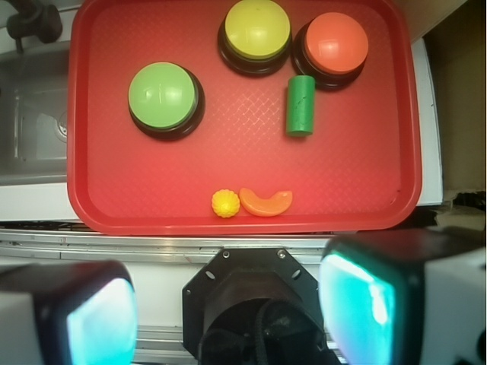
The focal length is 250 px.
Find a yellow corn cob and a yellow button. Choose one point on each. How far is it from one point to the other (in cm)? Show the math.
Yellow corn cob: pixel (226, 204), depth ~ 25.7 cm
Yellow button: pixel (258, 29), depth ~ 26.0 cm
Offset in the image plane ~ 18.9 cm
Depth offset = 26.0 - 25.7 = 0.3 cm
Distance = sqrt(offset in the image plane**2 + depth offset**2) = sqrt(18.9**2 + 0.3**2) = 18.9 cm
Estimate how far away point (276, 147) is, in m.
0.29
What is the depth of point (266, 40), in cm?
26.3
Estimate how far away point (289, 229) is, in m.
0.27
